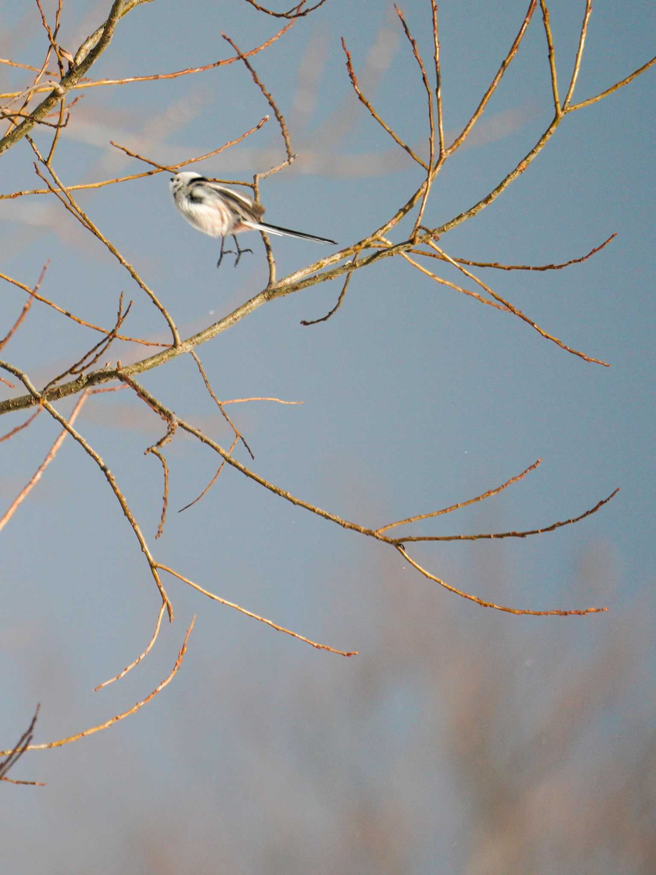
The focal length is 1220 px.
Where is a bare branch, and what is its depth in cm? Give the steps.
Location: (256, 616)
Endpoints: (157, 567), (357, 654)
Apparent size = sqrt((357 - 157)^2 + (654 - 567)^2) = 218 px
Actual size ≈ 15.3 cm
Distance = focal length * actual size / apparent size = 1220 * 15.3 / 218 = 85.6 cm
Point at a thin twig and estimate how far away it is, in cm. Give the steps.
Location: (334, 517)
Endpoints: (131, 380), (604, 608)
Apparent size = sqrt((604 - 131)^2 + (608 - 380)^2) = 525 px
Actual size ≈ 37.8 cm
Distance = focal length * actual size / apparent size = 1220 * 37.8 / 525 = 87.8 cm
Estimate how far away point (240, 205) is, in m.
1.05
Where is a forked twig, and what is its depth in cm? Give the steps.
Location: (490, 604)
Endpoints: (396, 548), (601, 612)
Apparent size = sqrt((601 - 396)^2 + (612 - 548)^2) = 215 px
Actual size ≈ 15.0 cm
Distance = focal length * actual size / apparent size = 1220 * 15.0 / 215 = 85.1 cm
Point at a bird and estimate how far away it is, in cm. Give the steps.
Location: (223, 212)
Endpoints: (171, 188), (335, 244)
Apparent size = sqrt((335 - 171)^2 + (244 - 188)^2) = 173 px
Actual size ≈ 15.5 cm
Distance = focal length * actual size / apparent size = 1220 * 15.5 / 173 = 109.3 cm
